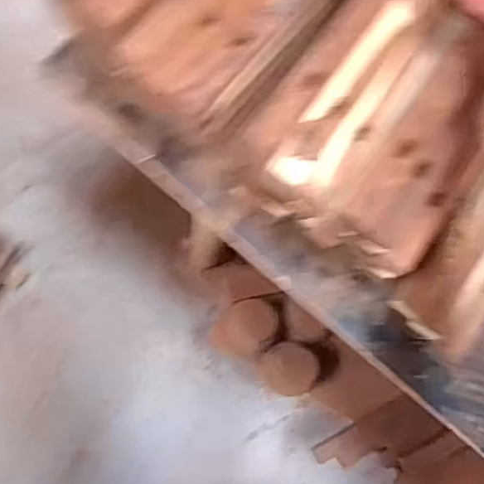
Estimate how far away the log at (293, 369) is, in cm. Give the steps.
Edges: (258, 368), (320, 368)
Physical size ≈ 11.4 cm
Size in the image = 320 − 258 = 62 px
Focal length ≈ 570 px
Depth = focal length × physical size / size in the image = 570 × 11.4 / 62 = 104.8 cm
